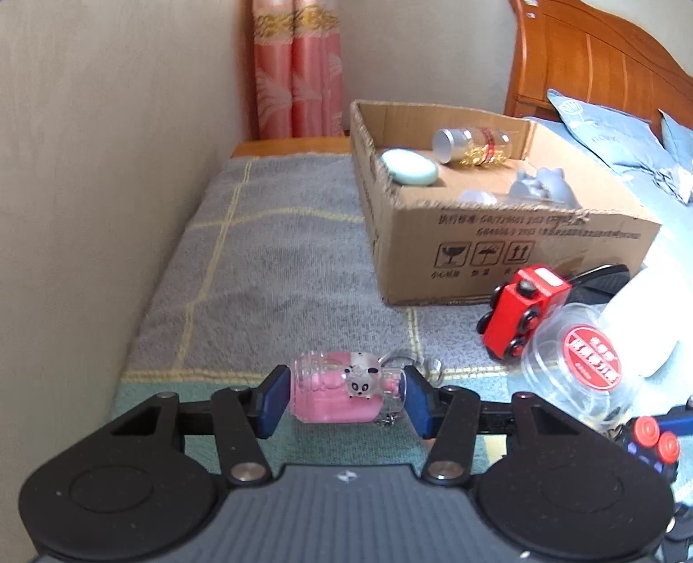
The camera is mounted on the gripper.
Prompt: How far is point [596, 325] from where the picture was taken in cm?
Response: I'd say 16.2 cm.

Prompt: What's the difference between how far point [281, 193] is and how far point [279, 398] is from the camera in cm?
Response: About 19.8 cm further away.

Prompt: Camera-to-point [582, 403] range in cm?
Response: 12.7 cm or so.

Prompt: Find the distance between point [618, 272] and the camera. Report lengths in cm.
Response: Around 20.2 cm.

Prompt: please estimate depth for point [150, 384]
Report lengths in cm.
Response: Its depth is about 17.5 cm.

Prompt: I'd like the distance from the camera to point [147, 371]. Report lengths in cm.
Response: It's about 18.0 cm away.

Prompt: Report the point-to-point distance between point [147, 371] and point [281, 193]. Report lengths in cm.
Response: Close to 20.5 cm.

